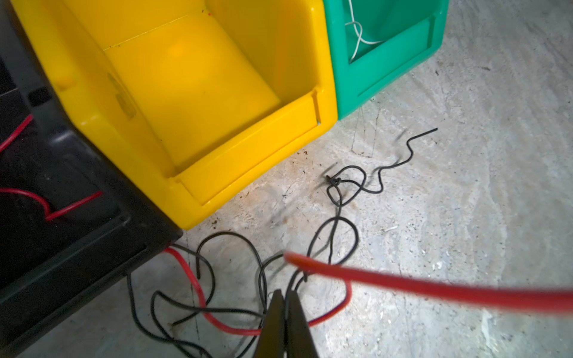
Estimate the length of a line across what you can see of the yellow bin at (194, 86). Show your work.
Real size ~ 13.1 cm
Opposite edges: (67, 114), (337, 114)
Size in the image = 337 - 67 = 270 px
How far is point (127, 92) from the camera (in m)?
0.156
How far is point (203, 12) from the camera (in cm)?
18.9
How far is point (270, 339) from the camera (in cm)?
6.4
